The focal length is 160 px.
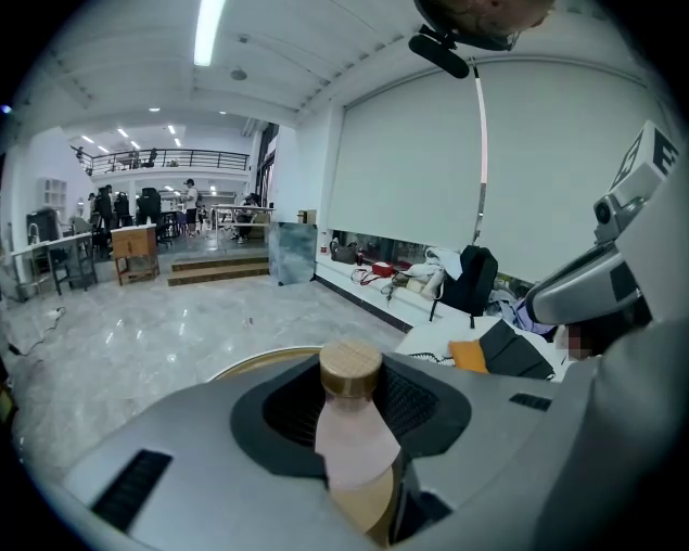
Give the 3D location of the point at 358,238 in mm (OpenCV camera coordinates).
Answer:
(203, -539, 2304)

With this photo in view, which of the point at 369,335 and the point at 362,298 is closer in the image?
the point at 369,335

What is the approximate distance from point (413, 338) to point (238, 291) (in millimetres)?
1824

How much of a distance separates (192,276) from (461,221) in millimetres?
2978

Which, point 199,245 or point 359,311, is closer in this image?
point 359,311

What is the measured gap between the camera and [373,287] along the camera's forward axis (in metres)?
1.502

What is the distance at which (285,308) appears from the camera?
150.3 centimetres

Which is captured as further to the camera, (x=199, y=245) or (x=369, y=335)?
(x=199, y=245)

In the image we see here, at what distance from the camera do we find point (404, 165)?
4.326ft

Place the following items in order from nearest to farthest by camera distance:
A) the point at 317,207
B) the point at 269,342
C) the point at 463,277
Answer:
the point at 463,277
the point at 269,342
the point at 317,207

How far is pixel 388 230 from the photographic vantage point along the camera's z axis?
1.557m

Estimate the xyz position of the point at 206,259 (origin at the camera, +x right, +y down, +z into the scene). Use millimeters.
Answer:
(-2074, -230, 2026)

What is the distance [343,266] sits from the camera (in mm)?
1864

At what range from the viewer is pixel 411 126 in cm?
116.2

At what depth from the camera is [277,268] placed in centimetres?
199.9

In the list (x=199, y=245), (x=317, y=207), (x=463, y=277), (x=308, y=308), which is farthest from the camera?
(x=199, y=245)

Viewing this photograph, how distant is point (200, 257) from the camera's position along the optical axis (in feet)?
6.647

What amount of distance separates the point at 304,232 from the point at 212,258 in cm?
153.2

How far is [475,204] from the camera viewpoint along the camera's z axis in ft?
3.192

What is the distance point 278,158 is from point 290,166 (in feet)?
2.754

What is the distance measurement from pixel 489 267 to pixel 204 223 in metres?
5.717

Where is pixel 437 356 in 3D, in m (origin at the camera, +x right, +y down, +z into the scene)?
(0.485, 0.423, 0.736)

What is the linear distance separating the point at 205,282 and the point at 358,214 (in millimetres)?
2126
